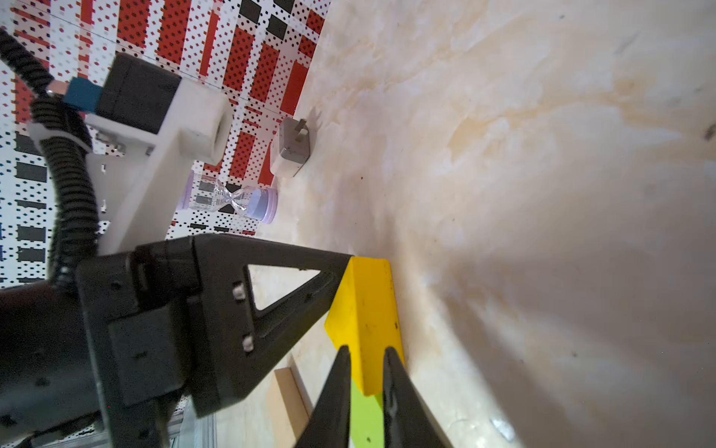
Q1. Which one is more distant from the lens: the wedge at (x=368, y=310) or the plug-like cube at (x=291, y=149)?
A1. The plug-like cube

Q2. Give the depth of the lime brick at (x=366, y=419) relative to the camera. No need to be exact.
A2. 12 centimetres

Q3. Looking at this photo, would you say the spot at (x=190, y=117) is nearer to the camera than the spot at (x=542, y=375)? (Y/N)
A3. N

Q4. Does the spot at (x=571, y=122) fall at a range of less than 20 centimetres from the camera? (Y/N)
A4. Y

